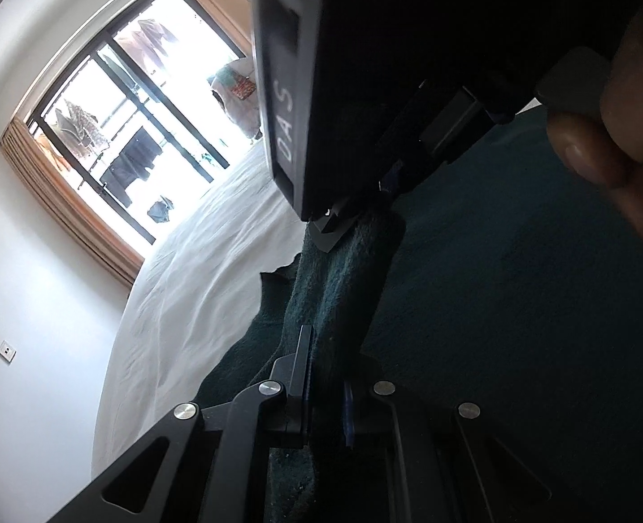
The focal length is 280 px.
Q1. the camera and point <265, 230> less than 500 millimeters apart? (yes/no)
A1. yes

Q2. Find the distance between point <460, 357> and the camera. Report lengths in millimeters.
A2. approximately 119 millimeters

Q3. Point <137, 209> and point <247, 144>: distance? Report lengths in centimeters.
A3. approximately 129.9 centimeters

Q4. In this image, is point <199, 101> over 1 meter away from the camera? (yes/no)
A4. yes

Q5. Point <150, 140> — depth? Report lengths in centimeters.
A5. approximately 210.3 centimeters

